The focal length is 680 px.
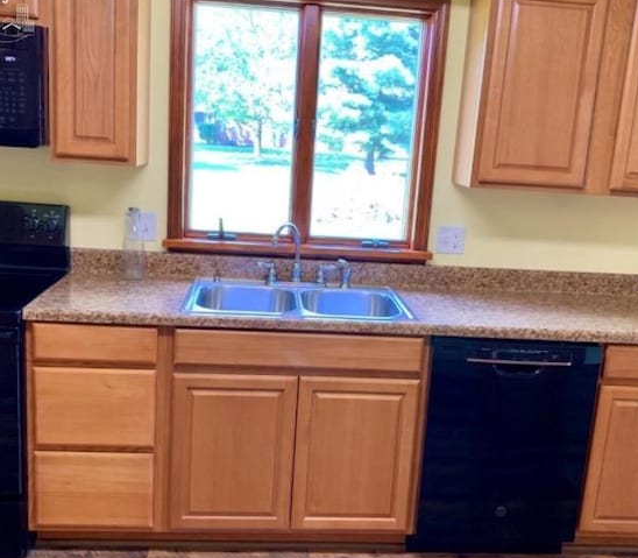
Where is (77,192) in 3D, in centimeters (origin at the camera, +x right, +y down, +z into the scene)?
(-94, -34, 266)

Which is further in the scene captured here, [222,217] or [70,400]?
[222,217]

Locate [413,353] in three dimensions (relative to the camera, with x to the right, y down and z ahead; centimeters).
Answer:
(32, 25, 228)

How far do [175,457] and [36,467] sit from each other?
454 millimetres

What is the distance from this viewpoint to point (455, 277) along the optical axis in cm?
283

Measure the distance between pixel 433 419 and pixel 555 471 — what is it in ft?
1.59

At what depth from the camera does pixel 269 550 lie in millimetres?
2466

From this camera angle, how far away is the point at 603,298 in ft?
9.31

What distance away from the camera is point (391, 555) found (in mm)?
2478

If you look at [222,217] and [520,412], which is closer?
[520,412]

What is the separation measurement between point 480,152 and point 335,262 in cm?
71

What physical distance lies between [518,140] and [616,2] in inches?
22.2

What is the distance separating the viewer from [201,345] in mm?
2218

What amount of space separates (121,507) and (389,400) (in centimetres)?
98

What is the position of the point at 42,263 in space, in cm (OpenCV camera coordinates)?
(-107, -6, 264)

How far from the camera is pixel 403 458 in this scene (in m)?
2.36

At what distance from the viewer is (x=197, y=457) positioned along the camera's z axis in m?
2.31

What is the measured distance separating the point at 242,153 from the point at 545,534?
1838 mm

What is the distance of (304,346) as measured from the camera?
224 cm

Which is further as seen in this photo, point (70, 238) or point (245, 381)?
point (70, 238)

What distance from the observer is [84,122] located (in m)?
2.35
